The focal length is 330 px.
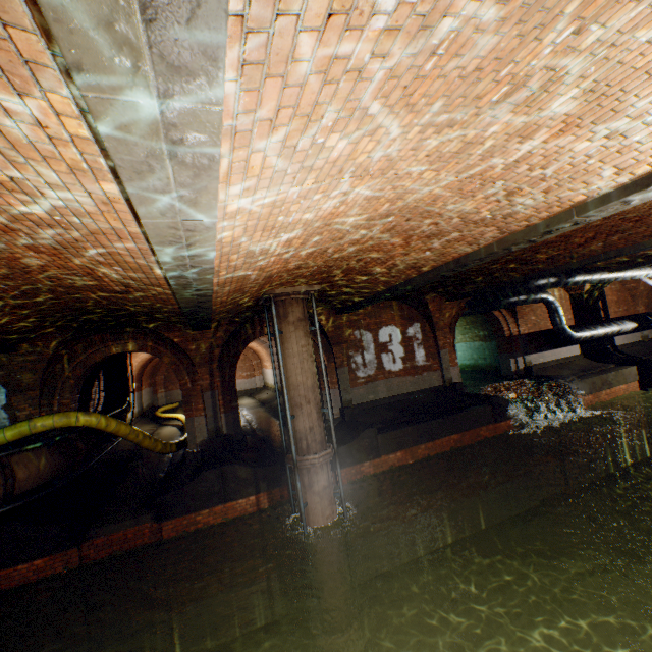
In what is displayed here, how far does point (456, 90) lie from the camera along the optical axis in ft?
7.48

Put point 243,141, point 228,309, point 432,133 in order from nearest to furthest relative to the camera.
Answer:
point 243,141 → point 432,133 → point 228,309

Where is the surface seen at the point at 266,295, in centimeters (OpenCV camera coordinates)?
(-151, -76, 826)

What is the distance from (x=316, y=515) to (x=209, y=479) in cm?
317

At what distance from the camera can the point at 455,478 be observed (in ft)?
38.7

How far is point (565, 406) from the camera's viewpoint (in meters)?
14.1

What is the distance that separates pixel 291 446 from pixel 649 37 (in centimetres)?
811

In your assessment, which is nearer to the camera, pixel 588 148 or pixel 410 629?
pixel 588 148

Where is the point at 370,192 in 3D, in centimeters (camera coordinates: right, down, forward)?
(49, -149, 363)

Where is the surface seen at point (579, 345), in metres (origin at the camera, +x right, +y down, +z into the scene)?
(14.01, 1.10, 18.05)

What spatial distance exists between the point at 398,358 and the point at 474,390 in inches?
220

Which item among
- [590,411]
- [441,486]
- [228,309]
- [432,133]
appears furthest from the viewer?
[590,411]

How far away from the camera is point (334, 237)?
16.4 ft

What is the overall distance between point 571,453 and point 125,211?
1761 centimetres

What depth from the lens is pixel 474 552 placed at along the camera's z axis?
11.2 meters

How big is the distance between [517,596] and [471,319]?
1274 cm

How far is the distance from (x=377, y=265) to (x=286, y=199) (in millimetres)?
4018

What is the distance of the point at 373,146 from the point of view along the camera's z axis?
271 centimetres

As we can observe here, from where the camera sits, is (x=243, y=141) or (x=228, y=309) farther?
(x=228, y=309)

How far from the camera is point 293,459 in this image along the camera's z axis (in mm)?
7926

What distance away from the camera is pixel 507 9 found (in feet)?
5.68

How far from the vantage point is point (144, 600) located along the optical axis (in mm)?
8445
